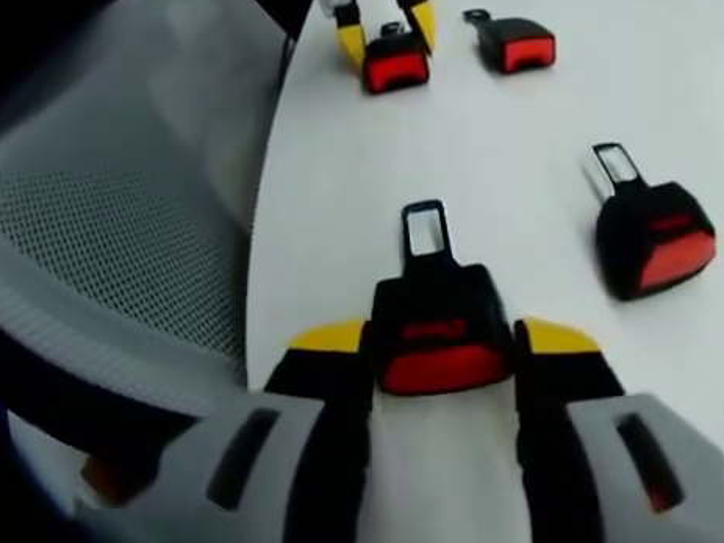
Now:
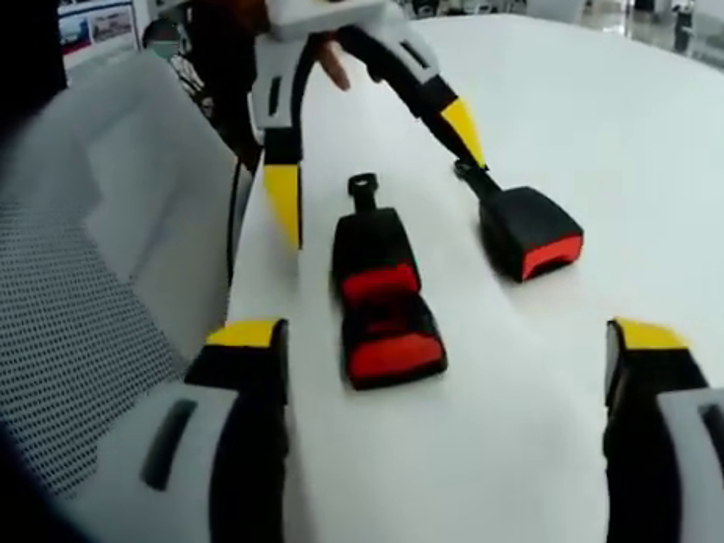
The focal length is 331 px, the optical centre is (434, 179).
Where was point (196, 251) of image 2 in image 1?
[252, 86]
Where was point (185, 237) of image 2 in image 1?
[244, 76]
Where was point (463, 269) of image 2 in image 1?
[463, 71]
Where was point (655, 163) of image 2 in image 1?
[644, 24]
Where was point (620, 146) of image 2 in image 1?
[612, 11]
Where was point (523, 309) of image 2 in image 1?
[506, 91]
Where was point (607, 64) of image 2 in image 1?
out of view
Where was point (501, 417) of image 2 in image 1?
[481, 151]
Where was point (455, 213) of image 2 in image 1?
[461, 42]
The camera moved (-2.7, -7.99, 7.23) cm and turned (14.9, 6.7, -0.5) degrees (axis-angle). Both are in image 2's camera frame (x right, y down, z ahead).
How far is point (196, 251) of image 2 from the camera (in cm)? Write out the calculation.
Match in image 1: (252, 86)
Lens distortion: too large to triangulate
Depth by eye ~ 21.4 cm
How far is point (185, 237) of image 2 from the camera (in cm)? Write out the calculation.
Match in image 1: (244, 76)
Lens distortion: too large to triangulate
Depth by eye ~ 20.8 cm
